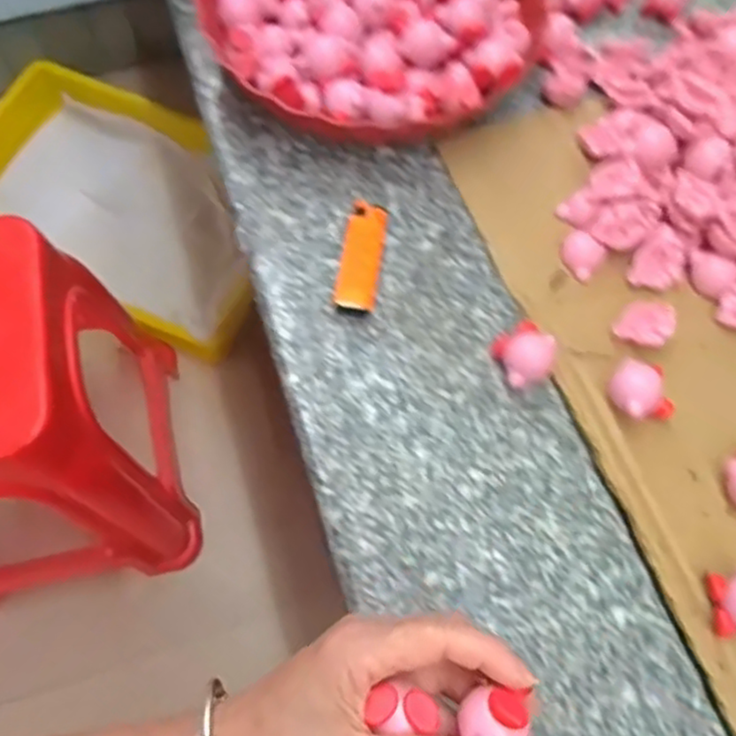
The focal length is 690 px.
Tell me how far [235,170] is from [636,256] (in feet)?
0.897

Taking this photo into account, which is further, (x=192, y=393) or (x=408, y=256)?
(x=192, y=393)

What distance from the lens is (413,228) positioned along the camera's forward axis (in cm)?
46.8

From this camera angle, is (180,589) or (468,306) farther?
(180,589)

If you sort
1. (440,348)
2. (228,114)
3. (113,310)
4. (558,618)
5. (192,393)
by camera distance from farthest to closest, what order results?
(192,393)
(113,310)
(228,114)
(440,348)
(558,618)

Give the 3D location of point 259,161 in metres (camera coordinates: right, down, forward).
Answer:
(-0.076, -0.145, 0.484)

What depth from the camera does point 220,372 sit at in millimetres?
1164

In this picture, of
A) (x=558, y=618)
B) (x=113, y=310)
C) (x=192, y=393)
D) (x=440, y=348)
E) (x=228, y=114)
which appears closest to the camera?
(x=558, y=618)

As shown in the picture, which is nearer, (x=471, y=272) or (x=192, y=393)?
(x=471, y=272)

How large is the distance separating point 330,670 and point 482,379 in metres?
0.204

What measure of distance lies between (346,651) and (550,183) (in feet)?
1.224

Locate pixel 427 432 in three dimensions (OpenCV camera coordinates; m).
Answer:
(0.035, 0.038, 0.410)

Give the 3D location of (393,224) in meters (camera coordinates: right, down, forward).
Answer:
(0.017, -0.097, 0.468)

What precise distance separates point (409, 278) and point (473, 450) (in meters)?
0.122

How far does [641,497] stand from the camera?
1.267 feet

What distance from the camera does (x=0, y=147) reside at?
1.297 m

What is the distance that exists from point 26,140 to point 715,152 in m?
1.303

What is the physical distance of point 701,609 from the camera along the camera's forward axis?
0.364 m

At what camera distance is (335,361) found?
42.6cm

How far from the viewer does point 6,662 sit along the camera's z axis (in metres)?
1.067

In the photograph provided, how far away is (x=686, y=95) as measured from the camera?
0.440 meters

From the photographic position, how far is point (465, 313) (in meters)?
0.444

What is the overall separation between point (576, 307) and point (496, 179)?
13.1 cm
